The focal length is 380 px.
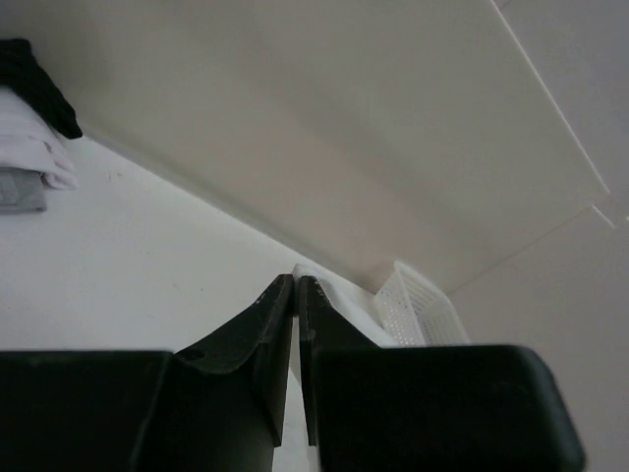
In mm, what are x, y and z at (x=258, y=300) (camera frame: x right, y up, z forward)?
(-14, -18, 114)

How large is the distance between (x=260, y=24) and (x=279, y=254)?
1.338ft

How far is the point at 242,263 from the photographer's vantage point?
67.1 cm

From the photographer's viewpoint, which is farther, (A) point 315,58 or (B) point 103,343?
(A) point 315,58

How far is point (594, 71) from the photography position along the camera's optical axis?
0.64 m

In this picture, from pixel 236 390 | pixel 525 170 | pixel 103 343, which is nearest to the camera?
pixel 236 390

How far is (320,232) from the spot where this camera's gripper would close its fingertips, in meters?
0.69

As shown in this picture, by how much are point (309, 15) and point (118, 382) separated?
0.60m

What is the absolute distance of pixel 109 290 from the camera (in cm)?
46.0

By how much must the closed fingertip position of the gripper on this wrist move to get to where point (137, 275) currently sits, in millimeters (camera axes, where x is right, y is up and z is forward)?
(-218, -28, 350)

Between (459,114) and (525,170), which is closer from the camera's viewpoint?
(459,114)

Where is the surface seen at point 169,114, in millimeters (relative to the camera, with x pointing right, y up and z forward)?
(-221, 204, 612)

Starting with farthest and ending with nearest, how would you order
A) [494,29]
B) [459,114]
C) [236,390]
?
[459,114]
[494,29]
[236,390]

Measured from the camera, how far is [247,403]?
6.6cm

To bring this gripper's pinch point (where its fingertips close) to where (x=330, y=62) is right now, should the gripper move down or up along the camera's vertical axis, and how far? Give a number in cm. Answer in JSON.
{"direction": "up", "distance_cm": 28.8}

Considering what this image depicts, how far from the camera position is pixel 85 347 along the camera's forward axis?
40.0cm

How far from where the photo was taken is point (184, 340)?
492 mm

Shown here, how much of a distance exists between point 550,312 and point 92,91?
0.98 metres

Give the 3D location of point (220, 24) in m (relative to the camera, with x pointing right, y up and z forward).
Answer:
(-0.120, 0.302, 0.528)

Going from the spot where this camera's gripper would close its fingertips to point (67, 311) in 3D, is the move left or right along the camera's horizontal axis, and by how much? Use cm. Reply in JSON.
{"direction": "left", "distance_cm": 25.5}

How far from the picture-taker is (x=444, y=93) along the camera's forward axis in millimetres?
633

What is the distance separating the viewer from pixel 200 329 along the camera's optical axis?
52.0cm

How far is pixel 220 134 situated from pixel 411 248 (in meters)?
0.51

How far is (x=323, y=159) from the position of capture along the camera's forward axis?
2.298 ft

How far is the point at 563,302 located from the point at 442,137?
18.44 inches

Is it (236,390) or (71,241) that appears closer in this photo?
(236,390)

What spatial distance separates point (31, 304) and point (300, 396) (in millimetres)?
370
